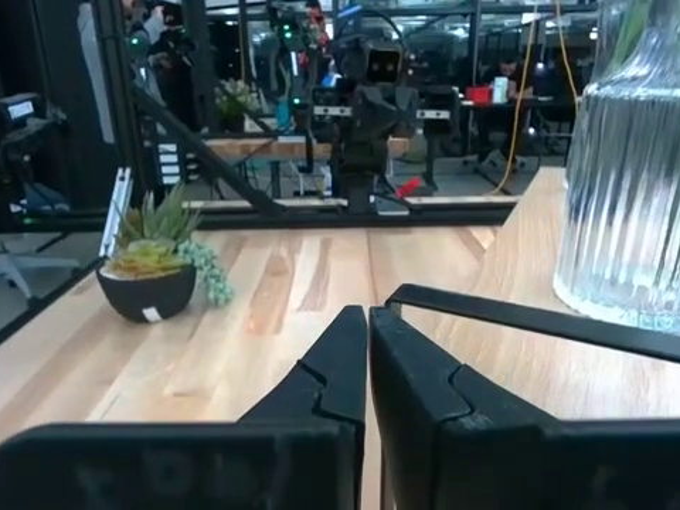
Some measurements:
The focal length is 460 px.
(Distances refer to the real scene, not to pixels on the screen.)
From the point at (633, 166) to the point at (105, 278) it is 446 millimeters.
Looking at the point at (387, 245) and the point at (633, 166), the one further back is the point at (387, 245).
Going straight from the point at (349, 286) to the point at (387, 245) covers 146 millimeters.
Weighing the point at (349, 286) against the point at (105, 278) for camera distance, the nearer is the point at (105, 278).
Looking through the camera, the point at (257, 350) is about 433 millimeters away.
